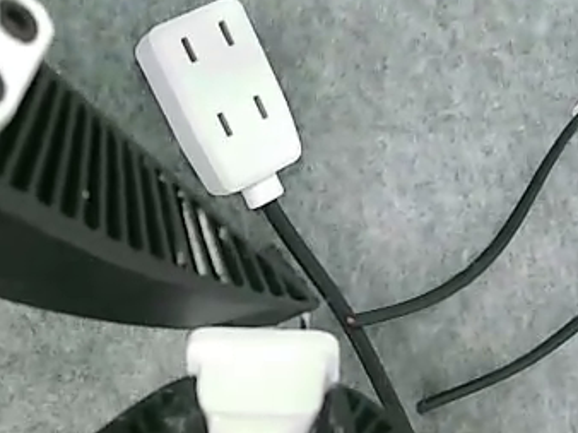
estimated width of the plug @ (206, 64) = 33 mm
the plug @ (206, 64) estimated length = 60 mm
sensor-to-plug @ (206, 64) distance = 222 mm
